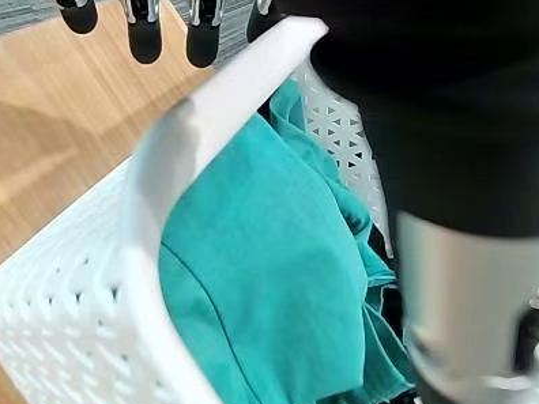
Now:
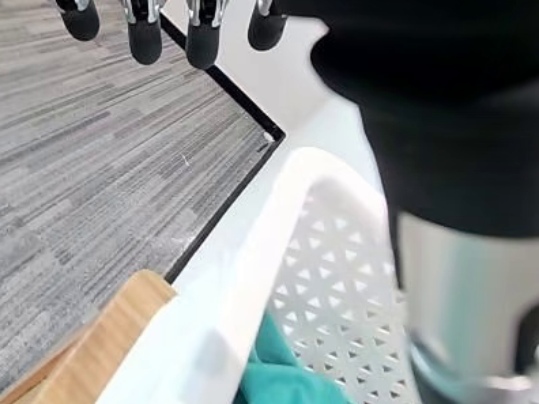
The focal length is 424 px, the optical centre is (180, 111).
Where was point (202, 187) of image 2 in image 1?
hidden
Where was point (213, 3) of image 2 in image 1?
on the gripper
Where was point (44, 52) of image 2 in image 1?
out of view
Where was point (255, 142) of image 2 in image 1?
hidden
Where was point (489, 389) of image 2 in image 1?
on the gripper
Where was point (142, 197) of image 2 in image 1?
hidden
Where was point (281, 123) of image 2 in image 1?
hidden
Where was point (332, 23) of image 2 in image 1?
on the gripper
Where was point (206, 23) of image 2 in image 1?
on the gripper
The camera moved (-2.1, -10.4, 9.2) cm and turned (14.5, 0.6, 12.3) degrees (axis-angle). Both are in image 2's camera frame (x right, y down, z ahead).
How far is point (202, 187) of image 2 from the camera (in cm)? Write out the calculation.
Same point in image 1: hidden, so can't triangulate
Depth by eye ≈ 93.0 cm
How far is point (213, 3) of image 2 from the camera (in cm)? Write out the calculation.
Same point in image 1: it moves with the camera, so can't triangulate
Depth by eye ≈ 16.4 cm
